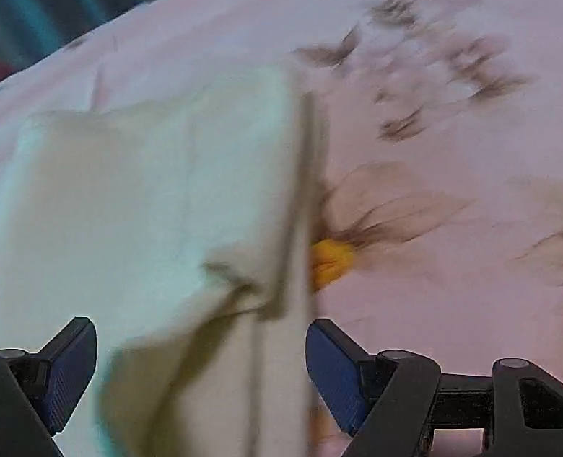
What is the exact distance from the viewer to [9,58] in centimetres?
157.6

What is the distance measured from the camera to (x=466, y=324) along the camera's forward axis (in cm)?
19.5

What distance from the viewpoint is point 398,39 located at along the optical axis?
1.086 feet

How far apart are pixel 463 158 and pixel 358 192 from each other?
2.15 inches

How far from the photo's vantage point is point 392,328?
0.21m

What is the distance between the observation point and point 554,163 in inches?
8.83

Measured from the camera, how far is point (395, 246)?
234 millimetres

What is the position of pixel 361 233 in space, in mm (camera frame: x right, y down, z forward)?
(37, 3, 246)

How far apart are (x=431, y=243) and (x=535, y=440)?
16.4 cm

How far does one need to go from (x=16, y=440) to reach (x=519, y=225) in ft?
0.67

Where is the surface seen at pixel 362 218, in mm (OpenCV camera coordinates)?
(38, -5, 252)

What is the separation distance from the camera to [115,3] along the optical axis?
4.904ft

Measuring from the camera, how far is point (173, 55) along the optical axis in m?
0.42

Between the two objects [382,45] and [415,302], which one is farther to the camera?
[382,45]

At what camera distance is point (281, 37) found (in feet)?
1.27

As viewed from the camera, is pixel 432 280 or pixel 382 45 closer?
pixel 432 280

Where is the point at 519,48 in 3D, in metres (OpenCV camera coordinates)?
(0.142, -0.101, 0.280)

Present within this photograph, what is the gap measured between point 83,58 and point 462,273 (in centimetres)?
42.9

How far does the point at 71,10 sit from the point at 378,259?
5.145ft

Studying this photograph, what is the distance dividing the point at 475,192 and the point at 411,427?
0.18 meters
